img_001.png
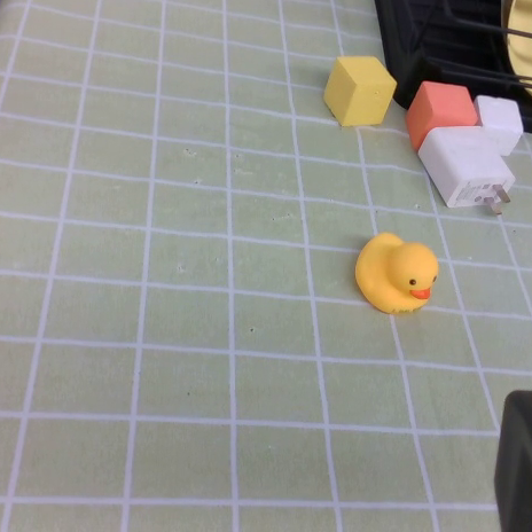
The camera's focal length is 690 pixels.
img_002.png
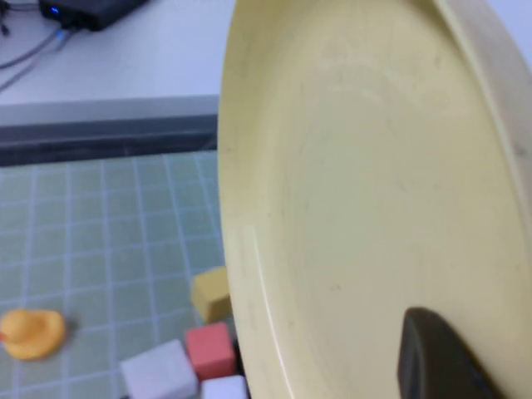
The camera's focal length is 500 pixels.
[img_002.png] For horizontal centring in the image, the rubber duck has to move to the right.
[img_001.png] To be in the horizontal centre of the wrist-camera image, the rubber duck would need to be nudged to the left.
